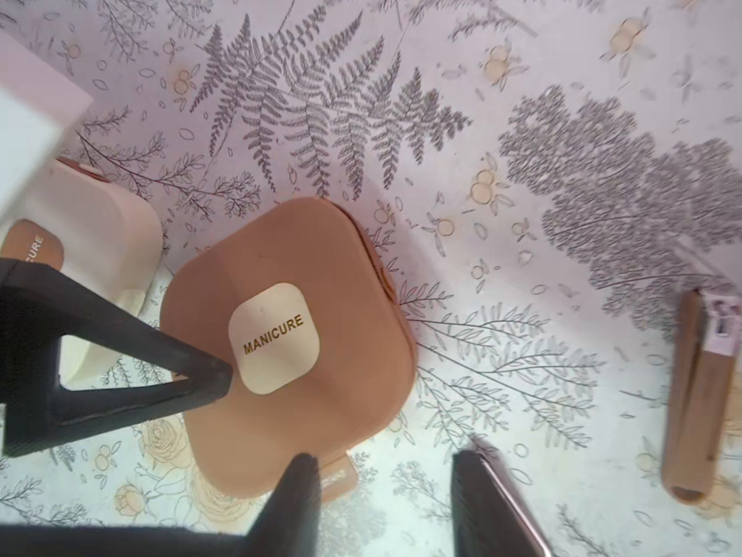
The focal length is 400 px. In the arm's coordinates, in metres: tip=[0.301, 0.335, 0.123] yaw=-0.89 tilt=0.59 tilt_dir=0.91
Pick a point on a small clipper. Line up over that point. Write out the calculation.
Small clipper: at (709, 314)
Going straight down, the gripper lands at: (419, 385)
Error right in the picture ≈ 0.126 m
Error up in the picture ≈ 0.035 m
Picture right, in the arm's axes = (cos(yaw), sin(yaw)) = (cos(-0.89), sin(-0.89)) = (0.629, -0.777)
Picture up, in the arm's axes = (-sin(yaw), cos(yaw)) = (0.777, 0.629)
Move = error right * picture right + error up * picture up = 0.126 * (0.629, -0.777) + 0.035 * (0.777, 0.629) = (0.106, -0.076) m
New position = tip + move = (0.301, 0.335) + (0.106, -0.076) = (0.407, 0.259) m
Distance to move = sqrt(0.106^2 + (-0.076)^2) = 0.130 m
Lined up before moving (within 0.02 m)? 0.130 >= 0.02, so no
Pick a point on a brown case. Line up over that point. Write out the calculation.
Brown case: at (307, 247)
Going straight down, the gripper lands at: (419, 385)
Error right in the picture ≈ -0.050 m
Error up in the picture ≈ 0.064 m
Picture right, in the arm's axes = (cos(yaw), sin(yaw)) = (cos(-0.89), sin(-0.89)) = (0.629, -0.777)
Picture up, in the arm's axes = (-sin(yaw), cos(yaw)) = (0.777, 0.629)
Move = error right * picture right + error up * picture up = -0.050 * (0.629, -0.777) + 0.064 * (0.777, 0.629) = (0.018, 0.079) m
New position = tip + move = (0.301, 0.335) + (0.018, 0.079) = (0.319, 0.414) m
Distance to move = sqrt(0.018^2 + 0.079^2) = 0.081 m
Lined up before moving (within 0.02 m)? 0.081 >= 0.02, so no
